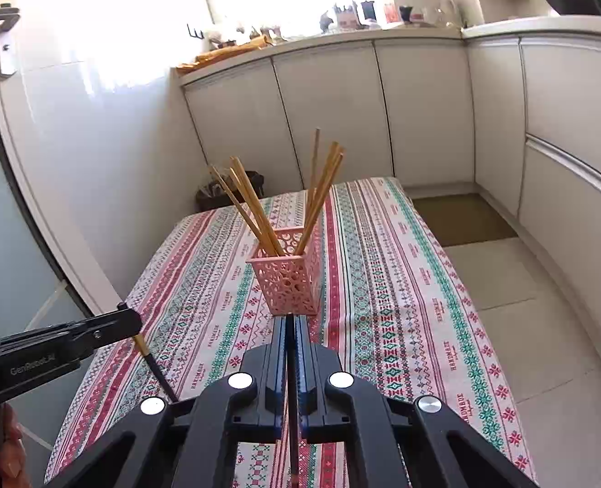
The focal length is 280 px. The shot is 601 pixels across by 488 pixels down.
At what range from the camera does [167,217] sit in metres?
0.869

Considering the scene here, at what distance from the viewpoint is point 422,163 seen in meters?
1.123

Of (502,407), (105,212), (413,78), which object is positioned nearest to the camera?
(502,407)

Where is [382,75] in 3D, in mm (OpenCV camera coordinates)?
(326, -665, 933)

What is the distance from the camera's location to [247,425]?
0.057 m

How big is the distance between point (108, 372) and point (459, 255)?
102.8 cm

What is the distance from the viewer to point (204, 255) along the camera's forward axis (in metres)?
0.589

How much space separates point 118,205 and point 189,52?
3.107 feet

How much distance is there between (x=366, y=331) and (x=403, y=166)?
0.986 metres

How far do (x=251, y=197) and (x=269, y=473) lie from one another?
342mm

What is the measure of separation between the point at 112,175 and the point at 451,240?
3.698 feet

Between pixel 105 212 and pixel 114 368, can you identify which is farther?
pixel 105 212

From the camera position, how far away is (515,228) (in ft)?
2.822

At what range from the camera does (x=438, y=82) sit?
91.1cm

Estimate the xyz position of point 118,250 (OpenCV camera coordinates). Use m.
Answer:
(-0.473, 0.012, 0.626)

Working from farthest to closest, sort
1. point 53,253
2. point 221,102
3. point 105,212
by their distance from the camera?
point 221,102 → point 105,212 → point 53,253

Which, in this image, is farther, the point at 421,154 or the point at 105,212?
the point at 421,154

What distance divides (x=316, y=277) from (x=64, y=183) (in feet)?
1.904

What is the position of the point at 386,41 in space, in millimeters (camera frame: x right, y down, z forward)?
(340, -792, 849)

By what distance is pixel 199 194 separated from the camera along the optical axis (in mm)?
1074

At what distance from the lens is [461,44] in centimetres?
79.0

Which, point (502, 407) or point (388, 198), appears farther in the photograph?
point (388, 198)

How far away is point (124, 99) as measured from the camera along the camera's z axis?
0.659m
